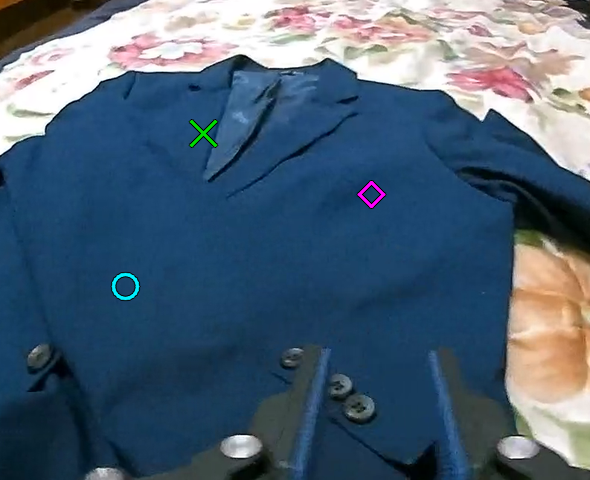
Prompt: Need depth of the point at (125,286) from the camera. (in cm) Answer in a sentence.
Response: The point at (125,286) sits about 24.8 centimetres away.

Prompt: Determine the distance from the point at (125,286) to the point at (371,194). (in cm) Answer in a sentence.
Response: I'd say 17.8 centimetres.

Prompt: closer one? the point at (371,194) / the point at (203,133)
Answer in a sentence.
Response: The point at (371,194) is closer.

